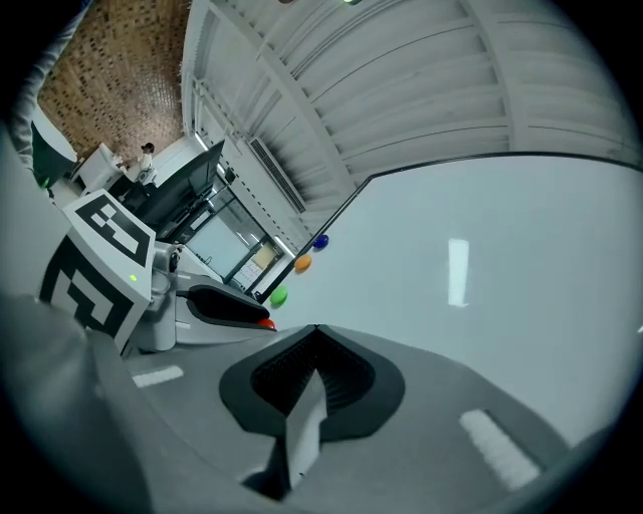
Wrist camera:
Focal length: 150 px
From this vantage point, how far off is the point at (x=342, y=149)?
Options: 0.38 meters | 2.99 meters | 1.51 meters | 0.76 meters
1.51 meters
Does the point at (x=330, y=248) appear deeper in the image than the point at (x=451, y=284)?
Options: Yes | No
Yes
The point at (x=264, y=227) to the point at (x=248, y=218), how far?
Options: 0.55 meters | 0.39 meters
0.55 meters
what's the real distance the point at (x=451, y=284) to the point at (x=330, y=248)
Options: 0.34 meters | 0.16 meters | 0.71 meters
0.16 meters
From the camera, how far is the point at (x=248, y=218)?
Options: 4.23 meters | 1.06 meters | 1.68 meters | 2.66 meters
4.23 meters
